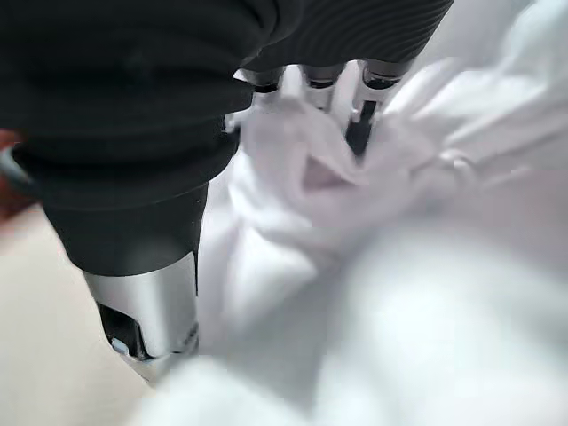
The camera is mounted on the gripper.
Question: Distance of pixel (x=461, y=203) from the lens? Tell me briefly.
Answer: It's roughly 15.1 cm from the lens.

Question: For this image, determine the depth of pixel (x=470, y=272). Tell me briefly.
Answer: About 13.8 cm.

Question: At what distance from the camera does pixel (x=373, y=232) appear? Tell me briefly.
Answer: Estimated at 15.4 cm.

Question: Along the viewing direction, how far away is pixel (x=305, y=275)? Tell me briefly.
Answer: Estimated at 14.8 cm.

